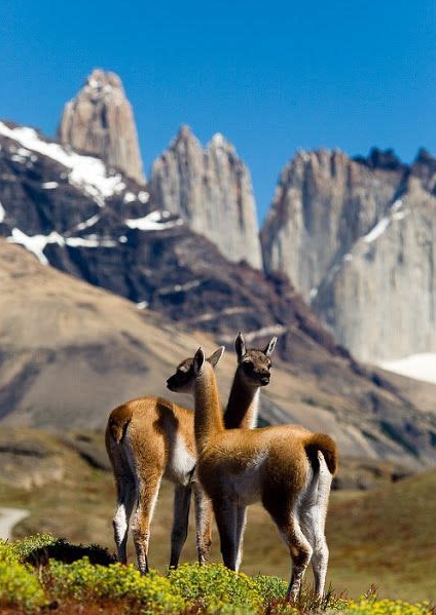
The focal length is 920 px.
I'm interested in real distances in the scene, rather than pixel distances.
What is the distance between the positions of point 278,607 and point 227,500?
2729 mm

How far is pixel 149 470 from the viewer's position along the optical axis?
20995 millimetres

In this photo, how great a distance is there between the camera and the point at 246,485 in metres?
19.7

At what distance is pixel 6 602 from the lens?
15347 millimetres

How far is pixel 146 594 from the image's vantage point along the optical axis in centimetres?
1659

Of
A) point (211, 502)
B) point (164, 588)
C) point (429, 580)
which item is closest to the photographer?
point (164, 588)

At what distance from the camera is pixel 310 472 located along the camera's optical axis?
19.3 metres

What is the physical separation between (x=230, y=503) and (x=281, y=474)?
1388mm

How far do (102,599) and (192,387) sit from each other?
6.78 meters

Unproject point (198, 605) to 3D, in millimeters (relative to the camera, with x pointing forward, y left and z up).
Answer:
(17592, 363, -5702)

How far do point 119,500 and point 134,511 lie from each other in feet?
1.90

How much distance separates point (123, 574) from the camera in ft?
55.9

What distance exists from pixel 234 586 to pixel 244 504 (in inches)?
87.9

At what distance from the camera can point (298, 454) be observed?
19.3m

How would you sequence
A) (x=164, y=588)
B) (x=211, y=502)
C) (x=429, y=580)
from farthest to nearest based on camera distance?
1. (x=429, y=580)
2. (x=211, y=502)
3. (x=164, y=588)

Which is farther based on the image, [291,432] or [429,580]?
[429,580]

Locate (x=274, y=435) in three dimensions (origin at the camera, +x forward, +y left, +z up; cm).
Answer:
(1985, -121, -278)

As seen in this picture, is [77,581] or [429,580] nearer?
[77,581]

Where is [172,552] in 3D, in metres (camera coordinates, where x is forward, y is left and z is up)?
(21.86, 1.09, -5.84)

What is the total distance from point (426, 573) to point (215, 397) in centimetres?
6421

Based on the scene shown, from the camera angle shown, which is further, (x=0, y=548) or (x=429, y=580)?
(x=429, y=580)

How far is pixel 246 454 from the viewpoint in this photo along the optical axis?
1986cm

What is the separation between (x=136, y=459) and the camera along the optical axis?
21.1m
